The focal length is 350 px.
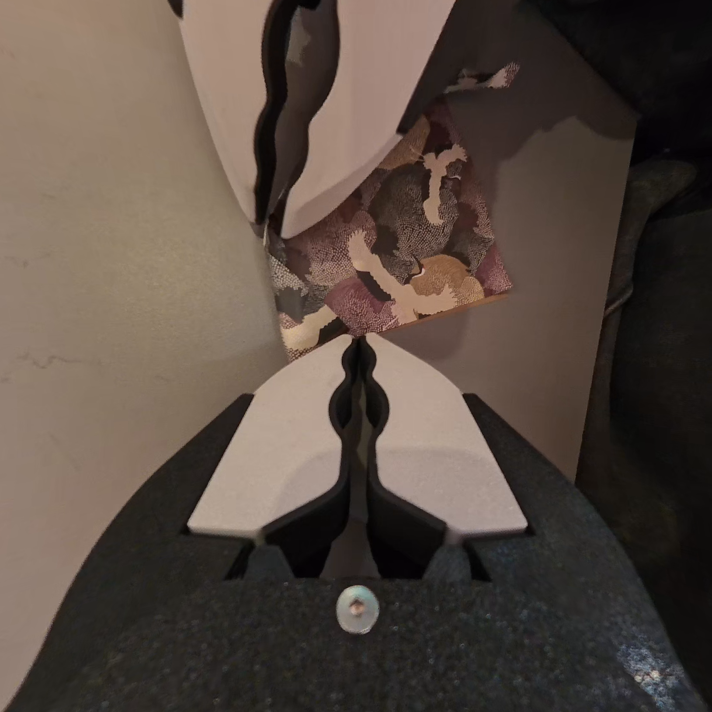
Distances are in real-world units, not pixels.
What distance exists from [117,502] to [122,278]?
8.1 cm

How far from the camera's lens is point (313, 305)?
14.6cm

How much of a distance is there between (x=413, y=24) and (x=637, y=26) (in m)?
0.157

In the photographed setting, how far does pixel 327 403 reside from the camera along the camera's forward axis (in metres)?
0.092

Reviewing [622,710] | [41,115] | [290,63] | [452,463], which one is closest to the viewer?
[622,710]

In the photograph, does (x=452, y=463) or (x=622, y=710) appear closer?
(x=622, y=710)

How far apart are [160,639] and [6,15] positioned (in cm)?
20.6

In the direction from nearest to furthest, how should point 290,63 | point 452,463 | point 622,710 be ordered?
point 622,710, point 452,463, point 290,63

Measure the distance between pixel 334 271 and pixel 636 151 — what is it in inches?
7.78

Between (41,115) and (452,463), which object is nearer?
(452,463)

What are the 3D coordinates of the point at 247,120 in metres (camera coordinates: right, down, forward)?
(-0.032, -0.069, 0.107)

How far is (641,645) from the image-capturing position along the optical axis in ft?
0.153

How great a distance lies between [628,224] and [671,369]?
86 millimetres

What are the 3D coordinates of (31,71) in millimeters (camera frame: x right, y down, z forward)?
(-116, -102, 132)

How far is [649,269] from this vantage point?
174mm

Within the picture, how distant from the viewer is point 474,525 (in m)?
0.062

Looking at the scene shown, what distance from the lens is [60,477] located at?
0.122 metres

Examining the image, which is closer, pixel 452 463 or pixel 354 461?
pixel 452 463

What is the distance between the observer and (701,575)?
13.8 cm

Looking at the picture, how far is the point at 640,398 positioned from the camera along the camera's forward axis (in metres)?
0.162

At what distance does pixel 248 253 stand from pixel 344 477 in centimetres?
10.4

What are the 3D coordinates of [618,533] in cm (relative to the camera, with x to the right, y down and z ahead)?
(12.5, 8.5, 16.2)

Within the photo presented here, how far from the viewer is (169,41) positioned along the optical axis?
143 mm
